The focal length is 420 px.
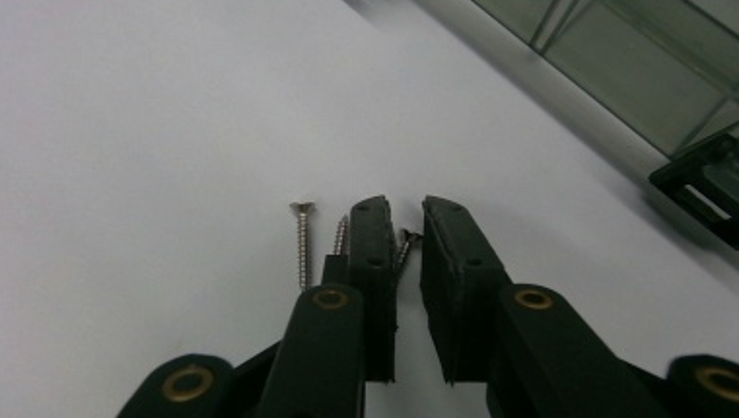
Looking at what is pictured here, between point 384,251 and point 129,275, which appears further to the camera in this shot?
point 129,275

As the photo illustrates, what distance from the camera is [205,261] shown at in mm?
115

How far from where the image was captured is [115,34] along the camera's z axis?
0.130 m

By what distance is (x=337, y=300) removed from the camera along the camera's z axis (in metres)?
0.071

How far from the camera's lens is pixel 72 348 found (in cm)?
11.1

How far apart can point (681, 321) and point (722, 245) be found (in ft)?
0.077

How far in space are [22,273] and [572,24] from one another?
15.9 centimetres

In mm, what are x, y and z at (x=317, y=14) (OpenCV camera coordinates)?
(-16, -60, 129)

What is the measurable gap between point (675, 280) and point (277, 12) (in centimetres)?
13.5

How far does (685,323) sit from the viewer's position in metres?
0.106

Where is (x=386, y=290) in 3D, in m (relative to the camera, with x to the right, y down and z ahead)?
(0.003, 0.014, 0.074)

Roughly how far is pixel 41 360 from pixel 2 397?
1.3 centimetres

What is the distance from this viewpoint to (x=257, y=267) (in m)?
0.114

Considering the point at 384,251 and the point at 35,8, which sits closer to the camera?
the point at 384,251

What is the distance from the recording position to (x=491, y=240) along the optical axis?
0.113 m

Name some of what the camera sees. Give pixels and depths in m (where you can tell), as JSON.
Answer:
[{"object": "dark screw", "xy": [405, 243]}, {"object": "short screw", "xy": [341, 234]}, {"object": "bright screw", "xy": [302, 243], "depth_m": 0.113}]

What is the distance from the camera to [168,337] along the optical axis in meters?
0.111
